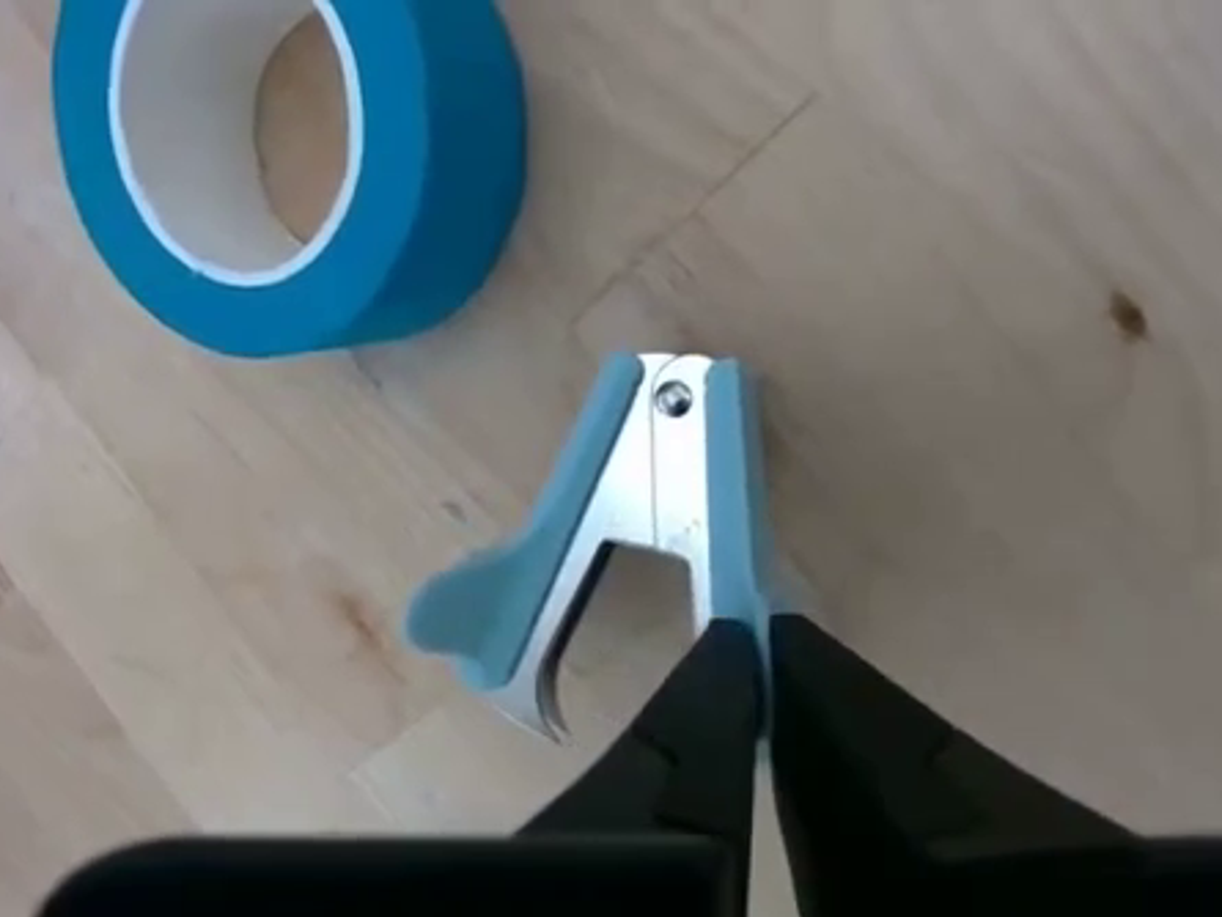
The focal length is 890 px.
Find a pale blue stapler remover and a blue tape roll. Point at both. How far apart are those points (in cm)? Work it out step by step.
Pale blue stapler remover: pixel (654, 484), depth ≈ 11.7 cm
Blue tape roll: pixel (259, 292), depth ≈ 11.8 cm
Offset in the image plane ≈ 5.9 cm
Depth offset = 11.8 - 11.7 = 0.1 cm
Total distance = √(offset in the image plane² + depth offset²) = √(5.9² + 0.1²) = 5.9 cm
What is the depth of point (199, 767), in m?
0.19
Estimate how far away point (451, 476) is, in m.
0.14
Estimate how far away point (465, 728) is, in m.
0.16
